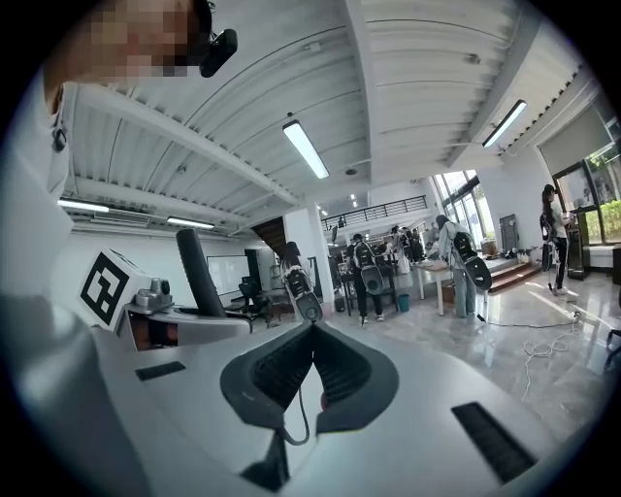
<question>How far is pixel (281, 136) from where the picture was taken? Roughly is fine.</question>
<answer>1.6 m</answer>
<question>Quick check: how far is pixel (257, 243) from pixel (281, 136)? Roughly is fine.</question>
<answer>4.7 m</answer>
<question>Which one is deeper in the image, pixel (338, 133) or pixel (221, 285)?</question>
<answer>Pixel (221, 285)</answer>
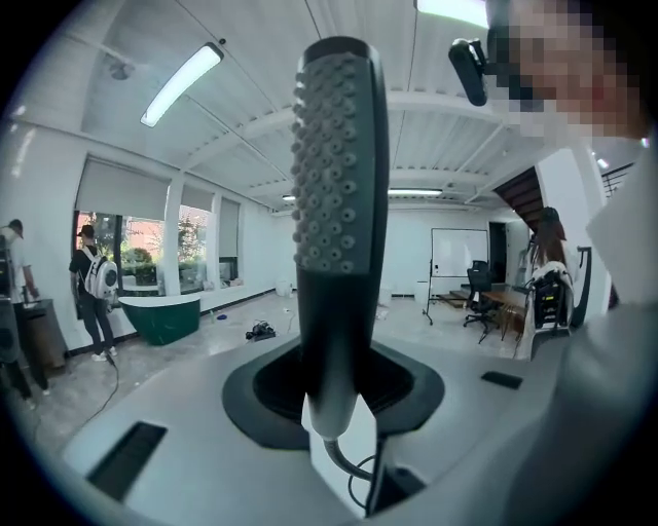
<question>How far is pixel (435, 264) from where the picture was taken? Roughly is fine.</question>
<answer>2.5 m</answer>
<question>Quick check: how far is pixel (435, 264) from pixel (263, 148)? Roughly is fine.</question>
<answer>3.5 m</answer>
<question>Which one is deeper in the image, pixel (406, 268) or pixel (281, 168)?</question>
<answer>Pixel (406, 268)</answer>
